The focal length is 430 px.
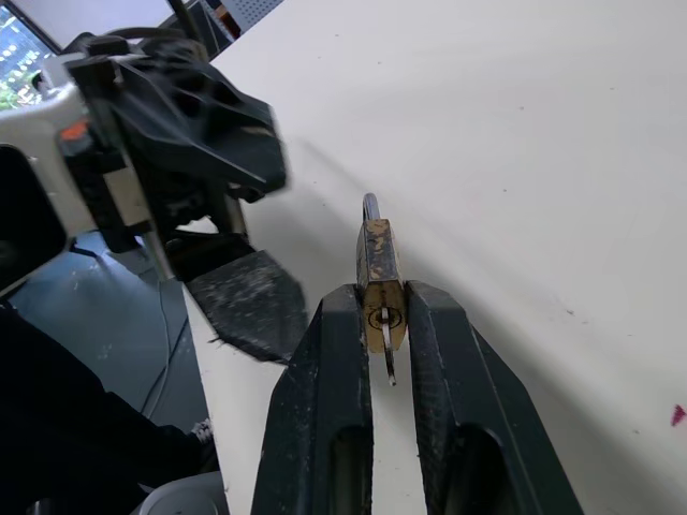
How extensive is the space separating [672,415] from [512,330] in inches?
2.18

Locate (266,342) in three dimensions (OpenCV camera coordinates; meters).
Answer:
(-0.019, 0.023, 0.114)

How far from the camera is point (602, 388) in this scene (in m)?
0.14

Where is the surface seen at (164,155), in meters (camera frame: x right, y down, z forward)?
(-0.047, -0.028, 0.115)

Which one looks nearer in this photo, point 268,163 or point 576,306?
point 268,163

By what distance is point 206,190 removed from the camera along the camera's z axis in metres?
0.15

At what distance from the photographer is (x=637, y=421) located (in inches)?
5.22

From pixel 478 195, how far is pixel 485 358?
0.531 ft

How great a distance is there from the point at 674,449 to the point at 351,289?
0.11m

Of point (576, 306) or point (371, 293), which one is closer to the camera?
point (371, 293)

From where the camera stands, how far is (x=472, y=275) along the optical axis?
0.19m

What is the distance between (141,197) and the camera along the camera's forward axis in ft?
0.46

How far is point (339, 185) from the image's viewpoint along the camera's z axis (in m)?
0.28

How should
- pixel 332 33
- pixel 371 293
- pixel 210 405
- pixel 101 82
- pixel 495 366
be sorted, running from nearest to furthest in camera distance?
1. pixel 495 366
2. pixel 371 293
3. pixel 101 82
4. pixel 210 405
5. pixel 332 33

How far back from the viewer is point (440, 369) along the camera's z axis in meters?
0.07

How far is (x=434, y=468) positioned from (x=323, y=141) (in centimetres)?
28.8

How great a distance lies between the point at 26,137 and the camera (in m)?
0.12

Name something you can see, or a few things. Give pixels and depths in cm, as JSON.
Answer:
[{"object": "brass padlock", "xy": [380, 281], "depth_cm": 9.4}, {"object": "thin silver key", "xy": [388, 350], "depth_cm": 9.6}]
